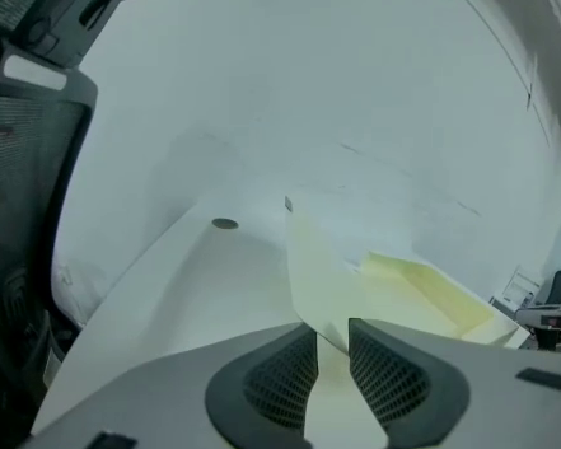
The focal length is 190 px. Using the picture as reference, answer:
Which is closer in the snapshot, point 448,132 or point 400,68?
point 400,68

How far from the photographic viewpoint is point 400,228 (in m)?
0.71

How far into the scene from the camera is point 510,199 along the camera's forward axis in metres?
0.74

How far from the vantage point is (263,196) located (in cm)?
61.3

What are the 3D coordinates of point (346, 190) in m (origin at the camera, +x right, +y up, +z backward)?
(0.226, 0.122, -0.634)

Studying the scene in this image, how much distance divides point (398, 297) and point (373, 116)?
58.1cm

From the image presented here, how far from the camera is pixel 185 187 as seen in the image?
0.58 metres

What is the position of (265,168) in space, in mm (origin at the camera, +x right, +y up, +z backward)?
(-50, 170, -586)

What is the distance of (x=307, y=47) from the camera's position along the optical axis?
18.37 inches

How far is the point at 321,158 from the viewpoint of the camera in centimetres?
59.0

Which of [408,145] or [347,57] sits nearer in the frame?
[347,57]

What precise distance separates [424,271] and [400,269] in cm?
6.7

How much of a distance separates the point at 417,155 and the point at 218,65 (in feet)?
2.51

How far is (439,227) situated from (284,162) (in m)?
0.81

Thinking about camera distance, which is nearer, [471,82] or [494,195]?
[471,82]

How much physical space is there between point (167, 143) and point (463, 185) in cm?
124.8

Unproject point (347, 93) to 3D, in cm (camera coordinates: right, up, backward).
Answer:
(19.5, 42.9, -52.3)

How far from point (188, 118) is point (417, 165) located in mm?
824

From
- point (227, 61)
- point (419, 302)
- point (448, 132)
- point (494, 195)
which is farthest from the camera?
point (494, 195)

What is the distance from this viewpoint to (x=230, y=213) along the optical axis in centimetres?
61.5

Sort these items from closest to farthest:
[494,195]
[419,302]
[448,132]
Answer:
1. [419,302]
2. [448,132]
3. [494,195]

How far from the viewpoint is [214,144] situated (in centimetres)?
54.6

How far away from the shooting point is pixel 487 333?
0.580ft
